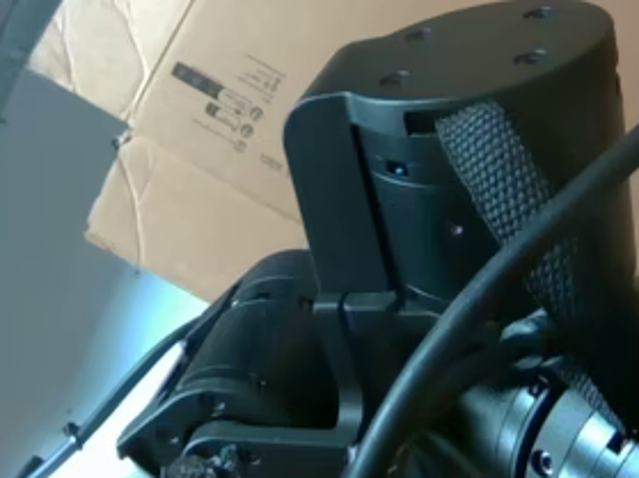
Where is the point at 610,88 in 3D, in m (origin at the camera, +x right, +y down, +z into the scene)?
(0.057, -0.030, 0.147)

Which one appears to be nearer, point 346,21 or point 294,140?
point 294,140

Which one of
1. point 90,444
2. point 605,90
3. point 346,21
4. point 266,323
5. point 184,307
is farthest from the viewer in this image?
point 184,307

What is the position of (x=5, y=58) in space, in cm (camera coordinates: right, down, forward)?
(-160.2, -92.3, 371.6)

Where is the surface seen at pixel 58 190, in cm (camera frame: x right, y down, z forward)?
(-145.8, -26.9, 409.7)

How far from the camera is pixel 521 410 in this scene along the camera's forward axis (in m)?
0.175

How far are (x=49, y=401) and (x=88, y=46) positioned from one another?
12.284 feet

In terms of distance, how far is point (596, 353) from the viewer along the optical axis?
157mm

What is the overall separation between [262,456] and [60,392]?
14.460 ft

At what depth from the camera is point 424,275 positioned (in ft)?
0.547

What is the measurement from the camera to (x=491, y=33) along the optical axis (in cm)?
16.3

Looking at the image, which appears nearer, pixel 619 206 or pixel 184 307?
pixel 619 206

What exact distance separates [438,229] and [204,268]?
0.848 meters

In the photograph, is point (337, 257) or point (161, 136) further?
point (161, 136)

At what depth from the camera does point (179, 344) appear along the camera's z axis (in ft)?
0.852

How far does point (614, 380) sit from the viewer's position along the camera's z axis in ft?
0.518

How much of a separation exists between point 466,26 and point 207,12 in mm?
833

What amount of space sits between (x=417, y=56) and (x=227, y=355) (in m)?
0.106

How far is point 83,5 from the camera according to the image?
3.150 ft

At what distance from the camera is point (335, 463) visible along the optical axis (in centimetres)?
19.0

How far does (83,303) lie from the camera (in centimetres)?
418.5

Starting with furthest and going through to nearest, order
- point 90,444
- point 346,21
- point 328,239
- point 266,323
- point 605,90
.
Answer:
point 346,21 > point 90,444 > point 266,323 > point 328,239 > point 605,90
